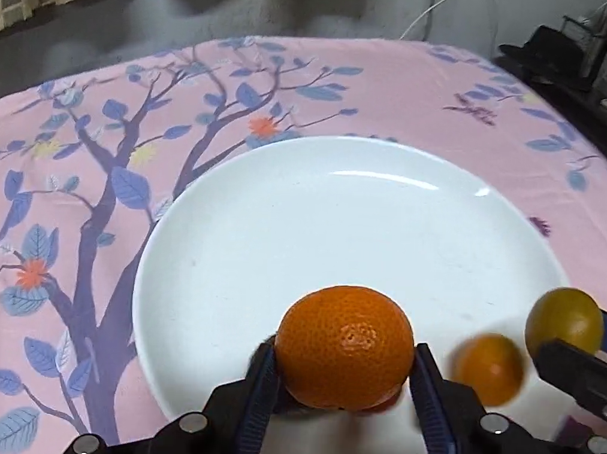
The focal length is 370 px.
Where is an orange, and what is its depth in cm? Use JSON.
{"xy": [346, 340], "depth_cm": 10.2}
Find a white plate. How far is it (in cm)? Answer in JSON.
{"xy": [292, 219], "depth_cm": 24.3}
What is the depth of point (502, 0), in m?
0.90
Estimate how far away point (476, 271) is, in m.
0.24
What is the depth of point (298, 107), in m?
0.34
